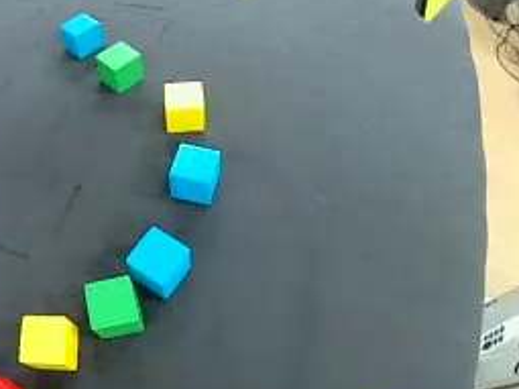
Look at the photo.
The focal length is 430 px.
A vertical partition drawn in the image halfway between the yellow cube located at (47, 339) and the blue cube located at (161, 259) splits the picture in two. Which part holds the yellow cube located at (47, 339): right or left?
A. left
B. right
A.
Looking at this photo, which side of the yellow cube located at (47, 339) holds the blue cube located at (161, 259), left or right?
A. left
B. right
B.
